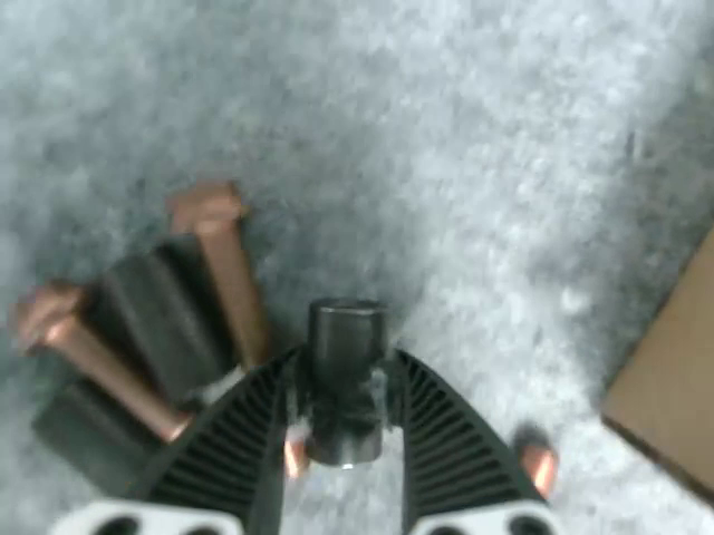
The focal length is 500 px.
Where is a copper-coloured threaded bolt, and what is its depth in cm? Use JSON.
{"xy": [48, 320], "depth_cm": 10.9}
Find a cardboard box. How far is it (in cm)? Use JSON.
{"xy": [658, 404], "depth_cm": 10.9}
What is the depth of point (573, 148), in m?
0.121
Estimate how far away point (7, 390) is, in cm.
12.2
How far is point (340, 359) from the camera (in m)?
0.104
